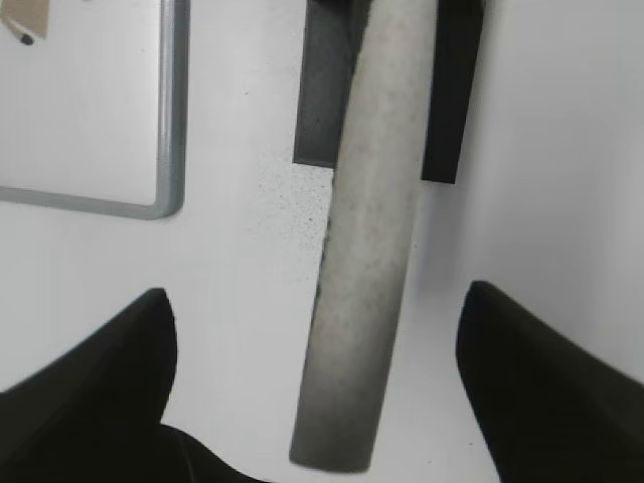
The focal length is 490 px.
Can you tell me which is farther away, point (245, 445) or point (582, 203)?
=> point (245, 445)
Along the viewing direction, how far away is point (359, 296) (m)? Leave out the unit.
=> 0.103
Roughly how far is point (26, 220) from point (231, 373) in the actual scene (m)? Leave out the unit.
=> 0.136
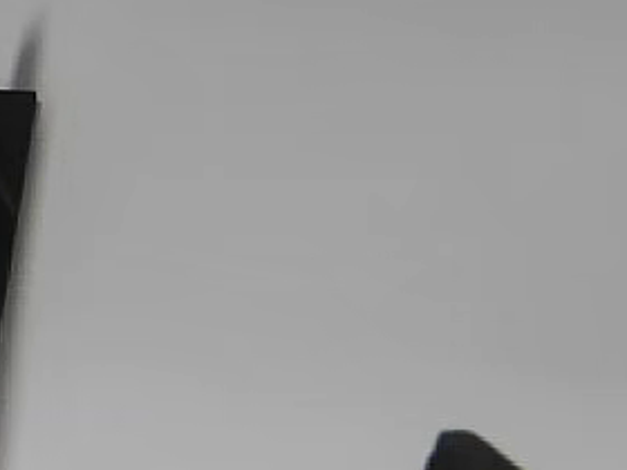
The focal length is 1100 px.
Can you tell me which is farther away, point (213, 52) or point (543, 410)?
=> point (213, 52)
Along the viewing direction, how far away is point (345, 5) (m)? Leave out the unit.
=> 0.557
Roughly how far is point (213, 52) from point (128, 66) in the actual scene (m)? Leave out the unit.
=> 0.041
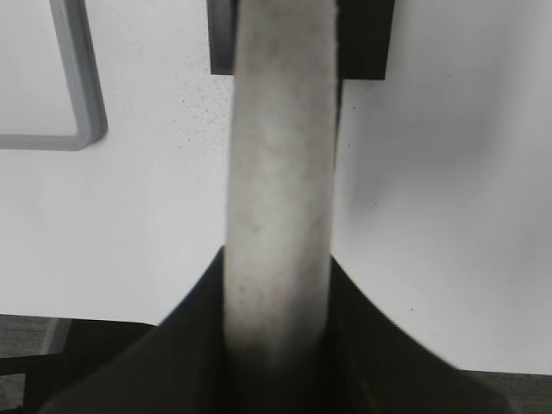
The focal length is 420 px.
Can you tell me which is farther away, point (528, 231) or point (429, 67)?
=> point (528, 231)
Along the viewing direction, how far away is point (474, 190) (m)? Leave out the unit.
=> 0.213
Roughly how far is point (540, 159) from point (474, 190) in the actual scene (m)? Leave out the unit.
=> 0.032
